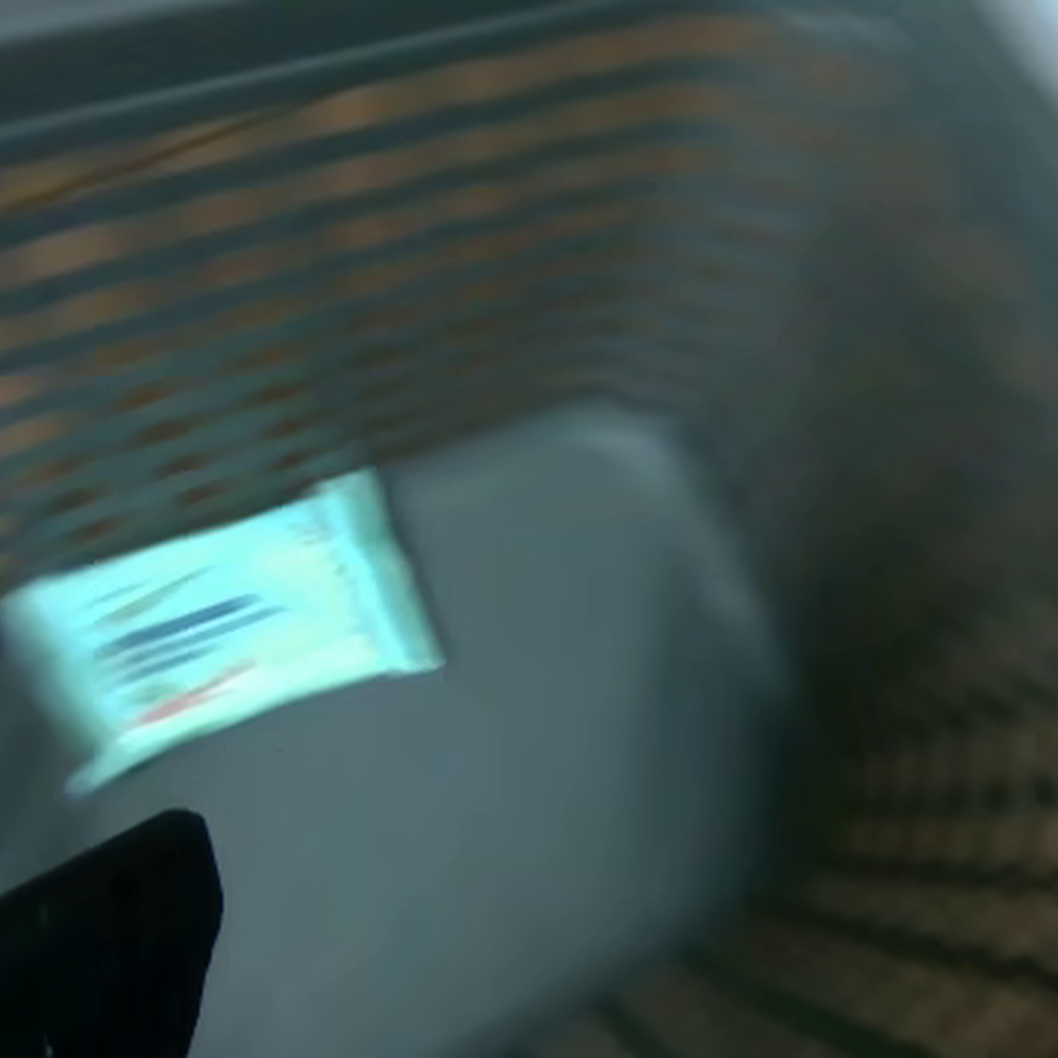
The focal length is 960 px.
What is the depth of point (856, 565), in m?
0.371
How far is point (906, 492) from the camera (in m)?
0.332
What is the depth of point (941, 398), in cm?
30.2
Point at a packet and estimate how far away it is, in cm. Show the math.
Position in the image: (251, 615)
Edge pixels: (43, 692), (403, 564)
Apparent size = √((403 - 43)² + (692 - 564)²) = 382 px
True size ≈ 14.0 cm
Distance = focal length × true size / apparent size = 960 × 14.0 / 382 = 35.2 cm
